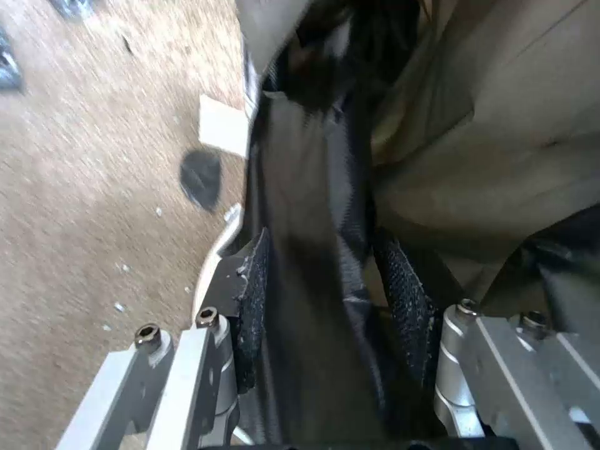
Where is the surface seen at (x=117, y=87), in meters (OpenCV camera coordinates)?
(-0.205, -0.119, 0.336)

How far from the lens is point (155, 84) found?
36.3cm

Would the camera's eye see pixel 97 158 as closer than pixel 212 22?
Yes

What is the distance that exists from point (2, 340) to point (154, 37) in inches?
11.23

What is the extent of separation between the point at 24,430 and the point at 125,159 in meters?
0.198

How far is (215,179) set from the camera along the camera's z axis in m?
0.381

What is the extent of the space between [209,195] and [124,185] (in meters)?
0.093

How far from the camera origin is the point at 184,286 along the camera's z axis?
32.9cm

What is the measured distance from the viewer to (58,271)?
26.9cm

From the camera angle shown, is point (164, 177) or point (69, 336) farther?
point (164, 177)

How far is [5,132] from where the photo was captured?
0.271 m

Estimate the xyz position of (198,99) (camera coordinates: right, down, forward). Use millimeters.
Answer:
(-133, -127, 392)

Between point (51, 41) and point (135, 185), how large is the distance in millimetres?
137

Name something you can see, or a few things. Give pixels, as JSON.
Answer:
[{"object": "hanging bag", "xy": [305, 249]}]

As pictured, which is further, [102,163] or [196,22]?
[196,22]

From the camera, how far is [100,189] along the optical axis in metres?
0.304

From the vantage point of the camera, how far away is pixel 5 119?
0.273 metres

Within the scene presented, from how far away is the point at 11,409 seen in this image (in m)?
0.233
